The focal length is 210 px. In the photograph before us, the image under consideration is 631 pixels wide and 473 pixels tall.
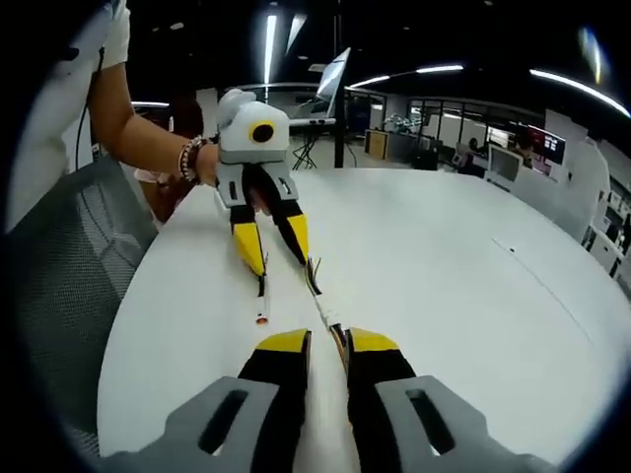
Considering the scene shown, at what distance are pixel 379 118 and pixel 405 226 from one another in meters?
6.13

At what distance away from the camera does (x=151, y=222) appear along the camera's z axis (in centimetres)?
28.9

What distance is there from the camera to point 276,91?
4949 millimetres

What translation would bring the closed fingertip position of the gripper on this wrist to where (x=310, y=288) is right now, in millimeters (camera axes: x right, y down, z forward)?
(-24, -7, 76)

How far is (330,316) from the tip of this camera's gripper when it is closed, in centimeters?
3.8

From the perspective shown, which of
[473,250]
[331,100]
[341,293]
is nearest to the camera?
[341,293]

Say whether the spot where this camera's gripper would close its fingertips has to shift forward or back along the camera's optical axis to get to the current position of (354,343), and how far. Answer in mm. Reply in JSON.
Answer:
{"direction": "back", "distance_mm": 37}

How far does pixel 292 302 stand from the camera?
0.19 meters

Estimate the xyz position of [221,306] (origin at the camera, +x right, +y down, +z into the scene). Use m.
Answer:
(-0.098, 0.064, 0.176)

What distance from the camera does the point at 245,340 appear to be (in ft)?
0.49

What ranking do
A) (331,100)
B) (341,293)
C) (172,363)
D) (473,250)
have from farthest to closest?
(331,100) > (473,250) > (341,293) > (172,363)

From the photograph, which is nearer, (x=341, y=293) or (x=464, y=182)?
(x=341, y=293)

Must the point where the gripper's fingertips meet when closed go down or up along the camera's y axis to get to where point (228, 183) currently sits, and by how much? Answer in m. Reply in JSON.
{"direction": "up", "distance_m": 0.114}

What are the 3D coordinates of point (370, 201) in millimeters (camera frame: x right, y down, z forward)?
(94, -76, 405)

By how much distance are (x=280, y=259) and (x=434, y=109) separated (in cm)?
634.2

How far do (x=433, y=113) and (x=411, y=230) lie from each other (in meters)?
6.14

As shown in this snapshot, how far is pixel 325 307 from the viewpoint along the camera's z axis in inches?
6.80

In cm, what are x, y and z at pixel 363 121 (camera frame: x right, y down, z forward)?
(114.1, -337.5, 520.6)

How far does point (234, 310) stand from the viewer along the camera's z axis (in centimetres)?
17.4

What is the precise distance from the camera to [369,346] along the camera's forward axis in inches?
3.30

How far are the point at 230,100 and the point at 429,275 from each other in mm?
297

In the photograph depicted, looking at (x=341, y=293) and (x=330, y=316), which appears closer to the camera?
(x=330, y=316)

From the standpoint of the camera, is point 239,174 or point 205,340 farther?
point 239,174

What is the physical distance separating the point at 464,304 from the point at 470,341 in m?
0.05

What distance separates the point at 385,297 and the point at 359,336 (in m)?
0.11

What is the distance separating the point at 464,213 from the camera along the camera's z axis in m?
0.39

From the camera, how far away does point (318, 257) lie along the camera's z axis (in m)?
0.25
